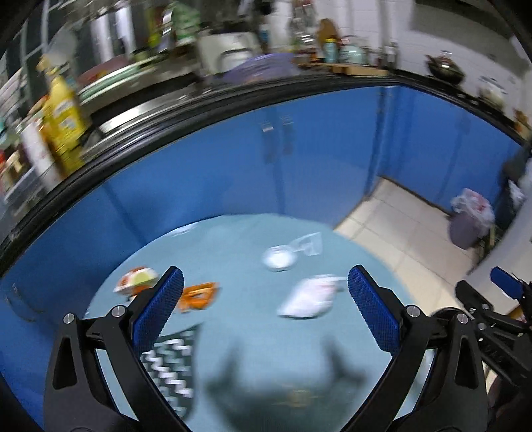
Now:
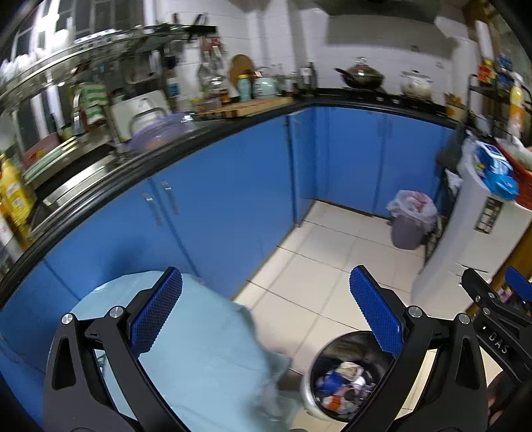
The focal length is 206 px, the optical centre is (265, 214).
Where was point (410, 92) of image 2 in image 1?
[487, 97]
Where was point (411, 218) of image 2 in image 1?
[473, 218]
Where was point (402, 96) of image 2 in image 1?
[479, 99]
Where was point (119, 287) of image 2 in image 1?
[217, 229]
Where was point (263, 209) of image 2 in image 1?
[349, 173]
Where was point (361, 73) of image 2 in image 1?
[445, 66]
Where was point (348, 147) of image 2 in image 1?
[427, 134]
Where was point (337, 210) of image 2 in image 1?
[403, 192]
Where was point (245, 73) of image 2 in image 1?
[333, 37]
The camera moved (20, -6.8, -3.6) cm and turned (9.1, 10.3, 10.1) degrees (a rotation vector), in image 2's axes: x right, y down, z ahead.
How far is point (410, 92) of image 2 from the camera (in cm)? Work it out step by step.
Match in image 1: (487, 97)
Lens distortion: too large to triangulate
Estimated depth ≈ 86.9 cm
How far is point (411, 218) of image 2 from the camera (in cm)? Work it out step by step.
Match in image 1: (473, 218)
Lens distortion: too large to triangulate
Estimated depth ≈ 91.6 cm
